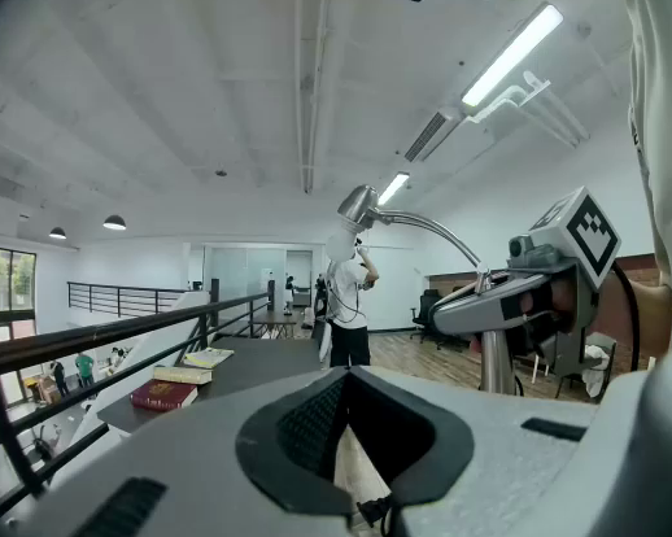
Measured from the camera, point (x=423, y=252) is 4.86 metres away.
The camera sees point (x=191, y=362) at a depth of 0.88 metres.
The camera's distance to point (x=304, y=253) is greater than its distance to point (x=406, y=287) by 1.21 metres.
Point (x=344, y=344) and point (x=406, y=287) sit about 3.41 metres from each other.
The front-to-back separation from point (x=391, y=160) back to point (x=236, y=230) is 1.22 metres.
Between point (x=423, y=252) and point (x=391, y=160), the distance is 2.59 metres.
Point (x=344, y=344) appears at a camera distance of 1.86 metres.
